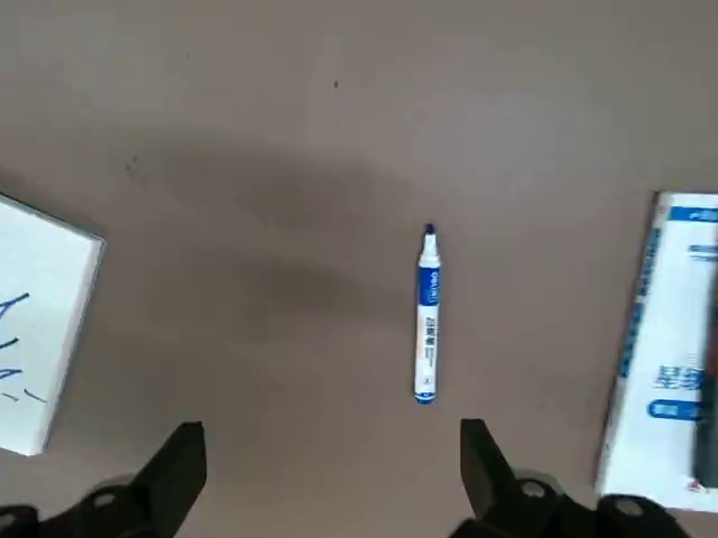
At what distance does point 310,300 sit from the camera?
0.330 metres

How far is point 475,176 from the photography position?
0.300 meters

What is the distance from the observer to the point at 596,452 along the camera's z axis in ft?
1.121

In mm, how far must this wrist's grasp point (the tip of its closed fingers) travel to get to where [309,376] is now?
194

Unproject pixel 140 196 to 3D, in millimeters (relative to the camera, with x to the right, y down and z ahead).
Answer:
(-163, -55, 320)

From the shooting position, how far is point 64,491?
1.275 feet

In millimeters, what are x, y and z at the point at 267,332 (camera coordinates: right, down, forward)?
(-72, 48, 338)

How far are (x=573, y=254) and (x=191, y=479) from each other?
27.9 centimetres

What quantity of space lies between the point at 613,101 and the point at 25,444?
53.2 centimetres

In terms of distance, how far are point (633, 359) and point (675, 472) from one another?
0.103m

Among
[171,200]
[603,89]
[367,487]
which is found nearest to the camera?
[603,89]

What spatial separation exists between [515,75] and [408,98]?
71mm

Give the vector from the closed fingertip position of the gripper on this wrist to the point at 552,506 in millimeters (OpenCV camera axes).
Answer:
(49, -5, -66)

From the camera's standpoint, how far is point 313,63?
0.291 m

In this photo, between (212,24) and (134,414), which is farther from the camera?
(134,414)

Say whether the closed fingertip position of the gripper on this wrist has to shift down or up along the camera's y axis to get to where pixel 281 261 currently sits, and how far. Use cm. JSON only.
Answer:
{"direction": "up", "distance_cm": 6.2}

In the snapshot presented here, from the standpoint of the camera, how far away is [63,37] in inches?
11.75

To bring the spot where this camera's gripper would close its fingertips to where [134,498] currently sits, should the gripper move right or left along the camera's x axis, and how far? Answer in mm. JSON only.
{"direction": "left", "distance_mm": 46}

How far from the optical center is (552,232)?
30.5cm

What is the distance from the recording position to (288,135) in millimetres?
303

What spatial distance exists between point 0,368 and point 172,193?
0.211 m

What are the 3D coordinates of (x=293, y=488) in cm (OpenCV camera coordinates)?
(-5.7, 18.6, 37.0)

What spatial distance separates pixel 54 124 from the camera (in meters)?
0.313

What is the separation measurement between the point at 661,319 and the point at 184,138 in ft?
1.185

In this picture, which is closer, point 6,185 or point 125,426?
point 6,185

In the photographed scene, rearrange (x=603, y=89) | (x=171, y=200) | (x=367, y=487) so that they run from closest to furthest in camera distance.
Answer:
(x=603, y=89)
(x=171, y=200)
(x=367, y=487)

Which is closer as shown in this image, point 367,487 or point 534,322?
point 534,322
